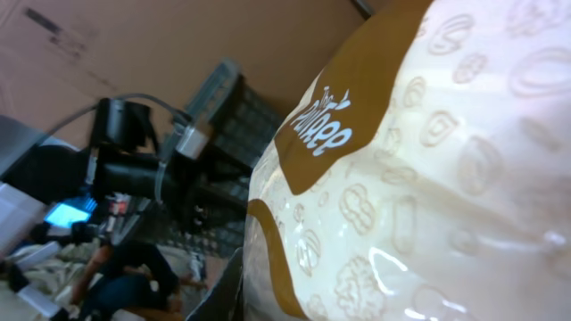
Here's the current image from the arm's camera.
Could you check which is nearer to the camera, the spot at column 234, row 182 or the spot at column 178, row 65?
the spot at column 234, row 182
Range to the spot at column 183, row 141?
36.4 centimeters
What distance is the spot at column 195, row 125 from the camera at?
36.3 centimeters
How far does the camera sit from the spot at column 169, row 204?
36.7 centimeters
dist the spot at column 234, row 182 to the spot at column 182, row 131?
14.2 centimeters
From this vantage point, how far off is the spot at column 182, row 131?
36.4 centimeters
